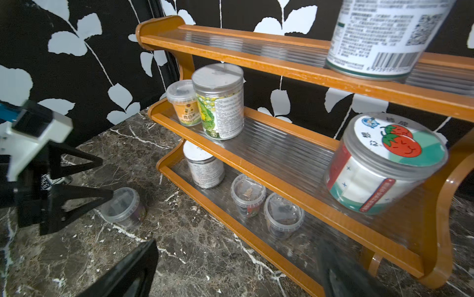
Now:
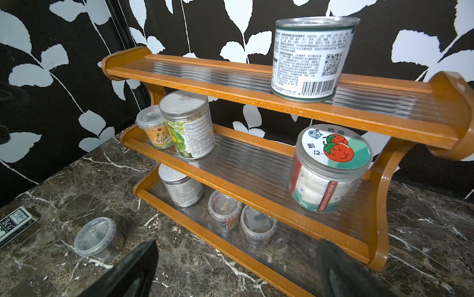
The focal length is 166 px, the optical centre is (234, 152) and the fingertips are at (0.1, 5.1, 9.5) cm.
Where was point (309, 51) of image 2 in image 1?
[398, 10]
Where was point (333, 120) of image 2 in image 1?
[412, 102]
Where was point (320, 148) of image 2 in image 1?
[377, 139]
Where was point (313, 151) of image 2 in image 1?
[369, 141]
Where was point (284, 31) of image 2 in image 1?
out of view
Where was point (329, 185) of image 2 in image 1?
[384, 183]
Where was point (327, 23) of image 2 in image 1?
out of view
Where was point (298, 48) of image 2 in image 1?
[382, 6]
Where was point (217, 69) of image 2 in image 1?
[259, 42]
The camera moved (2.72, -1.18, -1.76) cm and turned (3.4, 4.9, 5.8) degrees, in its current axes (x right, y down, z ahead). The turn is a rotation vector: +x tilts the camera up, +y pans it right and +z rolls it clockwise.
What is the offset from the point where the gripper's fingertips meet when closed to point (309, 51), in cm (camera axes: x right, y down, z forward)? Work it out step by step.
Same point in image 1: (398, 10)
Lens distortion: small
Corrected for the turn = (398, 10) rotated by (-3.4, -4.9, -5.8) degrees = (353, 22)
Shift in x = 353 − 309 = 44 px
Pixels from centre = 353 − 234 = 119 px
Depth = (focal length × move right − pixels from centre × move ahead) / shift = (166 × 2.72 − 119 × (-1.76)) / 44 = (451.52 − (-209.44)) / 44 = 660.96 / 44 = 15.0 cm
Right of the camera ≈ 6.8 cm
Down from the camera ≈ -8.5 cm
From the fingertips = (right, down, depth) − fingertips = (6.8, -8.5, 15.0) − (0.1, 5.1, 9.5) = (6.7, -13.6, 5.5) cm
Between the fingers? no
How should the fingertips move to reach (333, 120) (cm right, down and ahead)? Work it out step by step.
Same point in image 1: (412, 102)
Lens distortion: small
Corrected for the turn = (412, 102) rotated by (-3.4, -4.9, -5.8) degrees = (377, 101)
Shift in x = 377 − 333 = 44 px
Pixels from centre = 377 − 234 = 143 px
Depth = (focal length × move right − pixels from centre × move ahead) / shift = (166 × 2.72 − 143 × (-1.76)) / 44 = (451.52 − (-251.68)) / 44 = 703.2 / 44 = 16.0 cm
Right of the camera ≈ 9.5 cm
Down from the camera ≈ -2.9 cm
From the fingertips = (right, down, depth) − fingertips = (9.5, -2.9, 16.0) − (0.1, 5.1, 9.5) = (9.4, -8.0, 6.5) cm
Between the fingers? no
